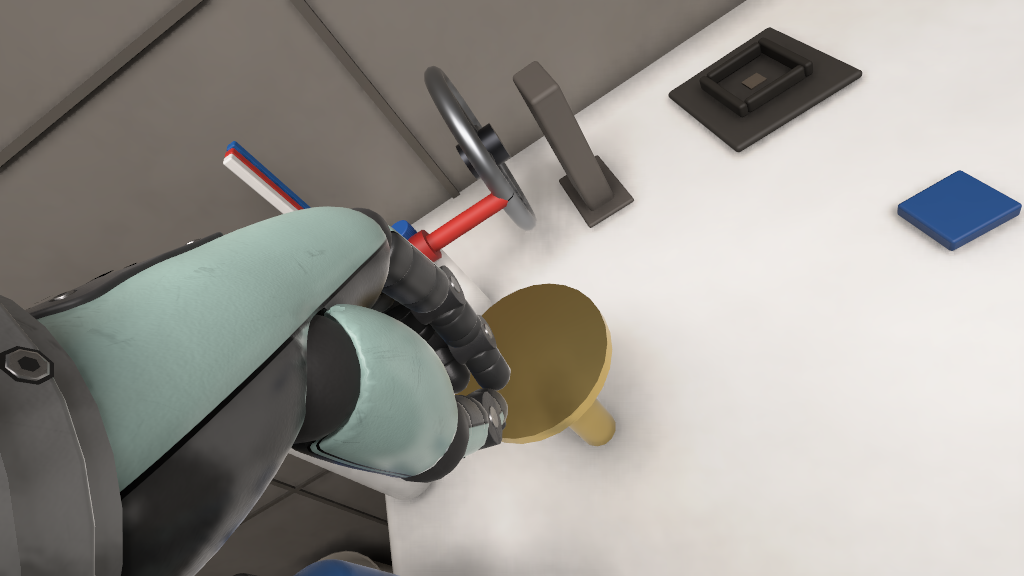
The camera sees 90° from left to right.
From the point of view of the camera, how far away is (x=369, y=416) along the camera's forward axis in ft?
0.294

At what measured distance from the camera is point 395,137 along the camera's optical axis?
0.579 m

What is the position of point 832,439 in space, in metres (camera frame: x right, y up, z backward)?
(0.190, -0.090, -0.306)

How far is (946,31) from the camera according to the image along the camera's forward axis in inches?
16.93

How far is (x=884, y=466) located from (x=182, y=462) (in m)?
0.345

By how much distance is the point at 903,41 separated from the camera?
0.446 m

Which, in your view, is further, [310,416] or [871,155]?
[871,155]

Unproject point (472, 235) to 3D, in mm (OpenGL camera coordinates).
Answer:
(-45, 60, -587)

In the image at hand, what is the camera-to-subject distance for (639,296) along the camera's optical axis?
43.0 cm

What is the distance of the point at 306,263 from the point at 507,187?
0.319m

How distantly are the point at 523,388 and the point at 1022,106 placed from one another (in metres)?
0.406

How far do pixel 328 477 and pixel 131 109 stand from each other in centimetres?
72.8

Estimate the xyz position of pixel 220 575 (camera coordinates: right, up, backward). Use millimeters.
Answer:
(-634, -625, -1122)

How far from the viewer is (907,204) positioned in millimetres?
352

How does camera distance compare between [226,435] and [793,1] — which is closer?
[226,435]

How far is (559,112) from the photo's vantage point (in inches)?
16.77

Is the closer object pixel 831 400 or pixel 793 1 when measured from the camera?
pixel 831 400

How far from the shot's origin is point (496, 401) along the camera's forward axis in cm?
17.4

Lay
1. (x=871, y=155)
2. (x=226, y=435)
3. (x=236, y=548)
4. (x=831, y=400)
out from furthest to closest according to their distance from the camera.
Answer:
(x=236, y=548), (x=871, y=155), (x=831, y=400), (x=226, y=435)

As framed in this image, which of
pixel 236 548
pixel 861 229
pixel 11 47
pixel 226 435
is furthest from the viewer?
pixel 236 548

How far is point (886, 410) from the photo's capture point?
301 mm

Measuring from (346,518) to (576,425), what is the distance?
95.1cm

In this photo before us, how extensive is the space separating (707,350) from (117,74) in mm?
563
